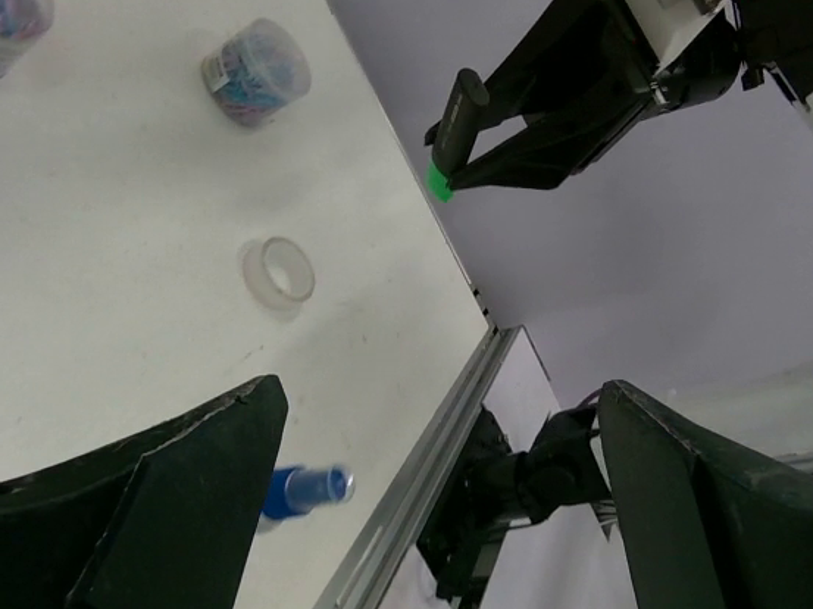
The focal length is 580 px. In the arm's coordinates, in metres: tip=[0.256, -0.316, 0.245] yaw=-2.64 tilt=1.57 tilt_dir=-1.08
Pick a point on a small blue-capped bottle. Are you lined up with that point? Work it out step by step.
Small blue-capped bottle: pixel (299, 489)
Where the gripper would land if lowered straight down: (7, 540)
Offset right in the picture ≈ 0.057 m
Offset up in the picture ≈ 0.018 m
Picture right, in the arm's axes = (cos(yaw), sin(yaw)) = (cos(-2.64), sin(-2.64)) = (-0.877, -0.481)
Picture up, in the arm's axes = (-sin(yaw), cos(yaw)) = (0.481, -0.877)
Move = offset right · picture right + offset up · picture up = 0.057 · (-0.877, -0.481) + 0.018 · (0.481, -0.877) = (-0.041, -0.043) m
Target = tip + move = (0.256, -0.316) + (-0.041, -0.043) = (0.215, -0.359) m
Length of the move = √((-0.041)² + (-0.043)²) = 0.059 m
Lined up (within 0.02 m)? 0.059 ≥ 0.02, so no
